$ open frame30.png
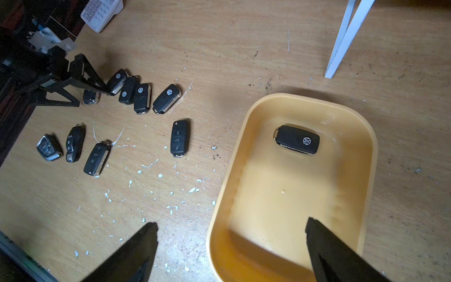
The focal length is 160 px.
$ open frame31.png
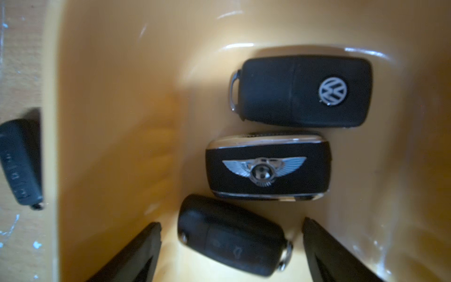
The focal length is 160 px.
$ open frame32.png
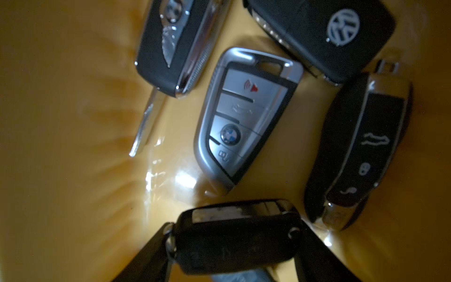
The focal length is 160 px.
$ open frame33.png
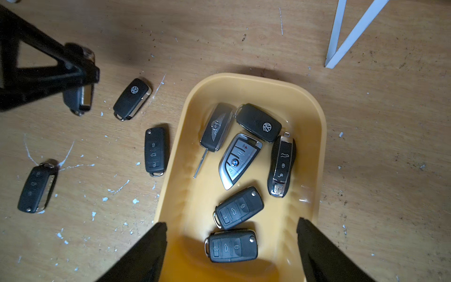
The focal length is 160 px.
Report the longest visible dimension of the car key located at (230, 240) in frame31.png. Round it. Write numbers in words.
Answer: seven centimetres
